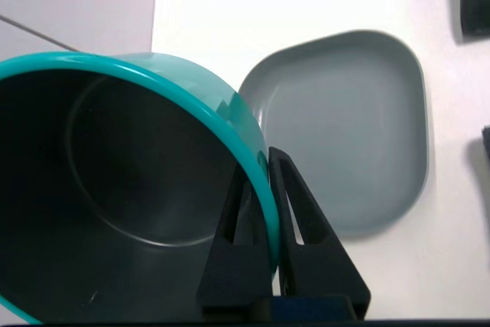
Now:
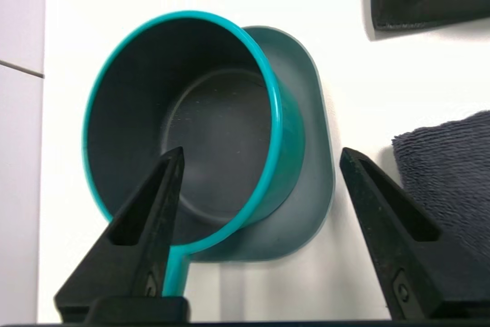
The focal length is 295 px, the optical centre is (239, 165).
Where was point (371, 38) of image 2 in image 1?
[457, 42]
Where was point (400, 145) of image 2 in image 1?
out of view
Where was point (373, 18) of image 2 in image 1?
[462, 24]
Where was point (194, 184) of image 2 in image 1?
hidden
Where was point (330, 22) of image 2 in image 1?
[417, 29]
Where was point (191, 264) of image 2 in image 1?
hidden
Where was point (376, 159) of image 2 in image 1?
[463, 150]
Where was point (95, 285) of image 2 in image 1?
on the gripper
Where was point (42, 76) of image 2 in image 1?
hidden
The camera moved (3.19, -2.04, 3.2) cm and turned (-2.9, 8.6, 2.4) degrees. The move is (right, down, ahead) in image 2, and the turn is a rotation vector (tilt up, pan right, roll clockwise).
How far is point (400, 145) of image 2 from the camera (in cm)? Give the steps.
Match in image 1: out of view, so can't triangulate
Depth ≈ 13.6 cm
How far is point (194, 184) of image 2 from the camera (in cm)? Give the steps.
Match in image 1: hidden, so can't triangulate
Depth ≈ 20.0 cm
